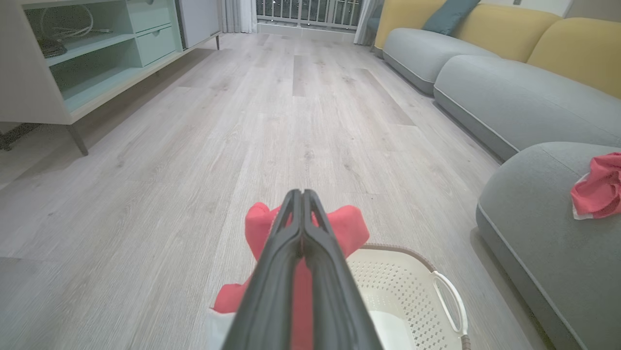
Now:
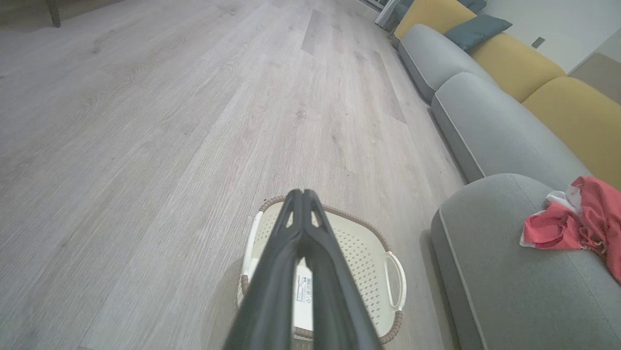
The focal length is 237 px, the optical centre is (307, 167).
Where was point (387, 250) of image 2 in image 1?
[432, 270]
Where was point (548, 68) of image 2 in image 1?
[538, 18]
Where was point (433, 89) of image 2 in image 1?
[430, 82]
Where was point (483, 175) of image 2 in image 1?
[515, 149]
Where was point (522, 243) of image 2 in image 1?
[577, 216]
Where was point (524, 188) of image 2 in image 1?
[555, 155]
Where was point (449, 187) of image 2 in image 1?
[484, 173]
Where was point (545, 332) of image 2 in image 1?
out of view
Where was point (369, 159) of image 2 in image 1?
[389, 175]
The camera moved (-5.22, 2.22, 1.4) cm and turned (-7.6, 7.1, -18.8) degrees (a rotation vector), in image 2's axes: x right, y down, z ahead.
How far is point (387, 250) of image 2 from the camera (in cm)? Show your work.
Same point in image 1: (432, 270)
Lens distortion: small
With the camera's turn undone = (432, 270) rotated by (7.6, -7.1, 18.8) degrees = (361, 258)
Parallax in x = 361 − 387 = -26 px
Pixels from centre = 361 − 307 = 54 px
Depth = (focal length × move right − pixels from centre × move ahead) / parallax = (237 × (-5.22) − 54 × 1.4) / (-26) = (-1237.14 − 75.6) / (-26) = -1312.74 / (-26) = 50.5 cm
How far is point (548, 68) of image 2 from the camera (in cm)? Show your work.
Same point in image 1: (538, 18)
Lens distortion: too large to triangulate
Depth ≈ 166.3 cm
